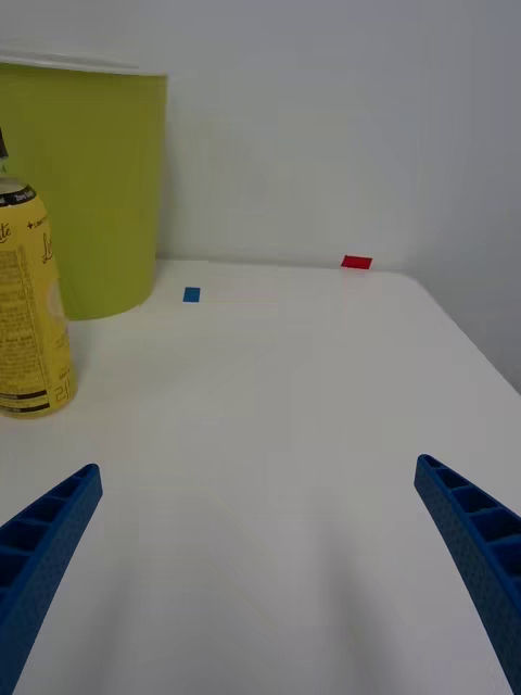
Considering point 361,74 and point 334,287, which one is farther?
point 334,287

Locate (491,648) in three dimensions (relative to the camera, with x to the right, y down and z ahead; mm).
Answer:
(128, 165, 232)

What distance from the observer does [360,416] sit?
375mm

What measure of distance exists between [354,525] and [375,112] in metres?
0.472

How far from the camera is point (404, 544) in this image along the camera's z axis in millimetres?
278

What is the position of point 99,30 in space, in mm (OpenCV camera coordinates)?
(-166, -329, 437)

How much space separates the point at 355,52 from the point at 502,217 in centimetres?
31.2

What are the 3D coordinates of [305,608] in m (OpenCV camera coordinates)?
(0.026, 0.147, 0.238)

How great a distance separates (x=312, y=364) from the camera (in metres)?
0.430

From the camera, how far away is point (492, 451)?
0.359m

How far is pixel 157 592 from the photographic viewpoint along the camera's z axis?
23.6 centimetres

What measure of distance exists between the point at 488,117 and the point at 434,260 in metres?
0.194

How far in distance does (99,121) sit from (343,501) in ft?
1.140

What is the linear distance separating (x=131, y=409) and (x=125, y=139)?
23.0 centimetres

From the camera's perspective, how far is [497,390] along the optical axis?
1.420 ft

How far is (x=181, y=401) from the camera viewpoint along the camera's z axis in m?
0.364

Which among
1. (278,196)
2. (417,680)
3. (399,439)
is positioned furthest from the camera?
(278,196)

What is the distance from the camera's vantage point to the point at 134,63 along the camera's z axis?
45.7cm

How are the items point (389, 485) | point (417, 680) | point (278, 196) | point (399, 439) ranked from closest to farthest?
point (417, 680) → point (389, 485) → point (399, 439) → point (278, 196)

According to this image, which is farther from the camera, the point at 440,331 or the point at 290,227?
the point at 290,227

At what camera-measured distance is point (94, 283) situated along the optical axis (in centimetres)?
42.6

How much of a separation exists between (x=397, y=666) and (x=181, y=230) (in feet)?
1.690

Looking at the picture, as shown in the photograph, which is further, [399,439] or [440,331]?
[440,331]
